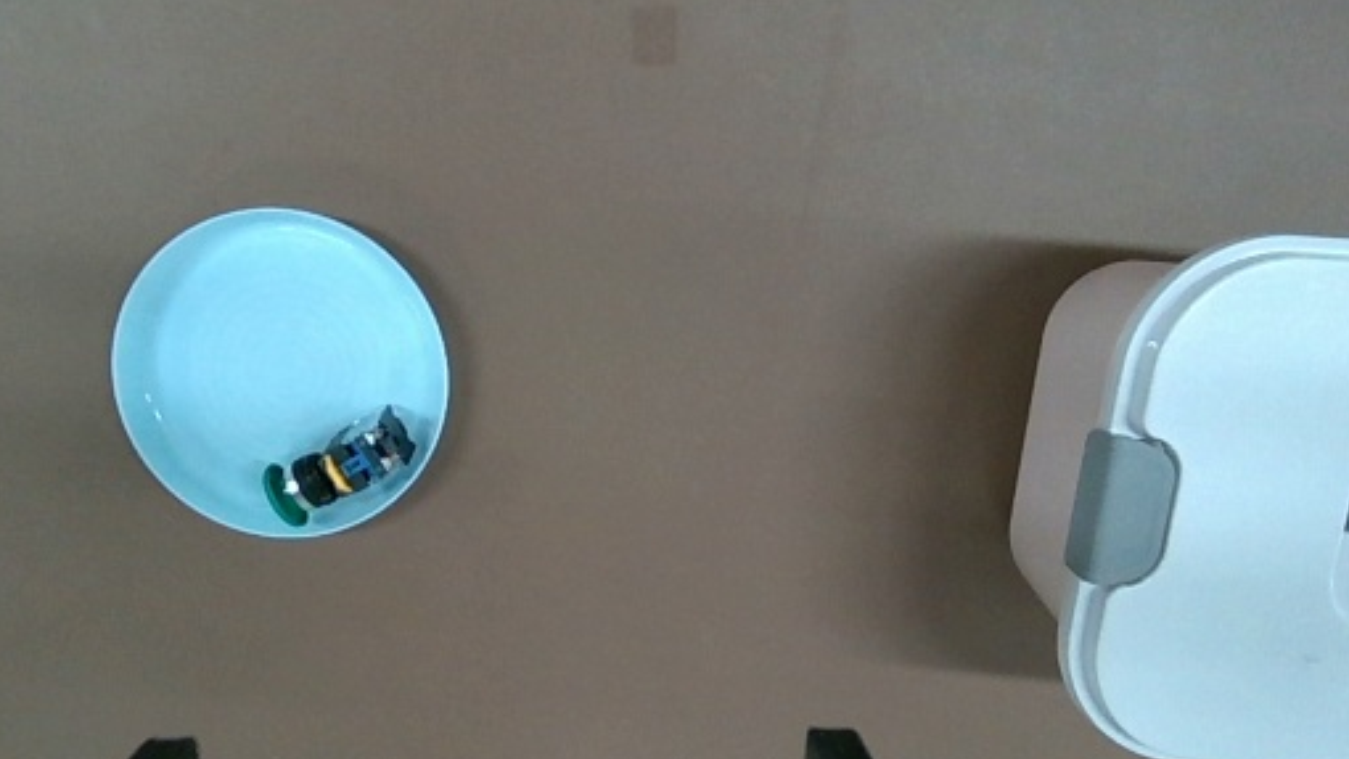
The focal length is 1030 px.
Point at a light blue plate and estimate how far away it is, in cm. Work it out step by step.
Location: (268, 329)
Edge pixels: (112, 372), (448, 372)
Apparent span = 448 - 112 = 336 px
Actual span ≈ 18.5 cm
Depth = focal length * actual span / apparent span = 1030 * 18.5 / 336 = 56.7 cm
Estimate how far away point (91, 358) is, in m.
0.577
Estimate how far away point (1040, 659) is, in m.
0.605
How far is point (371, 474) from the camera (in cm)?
55.4
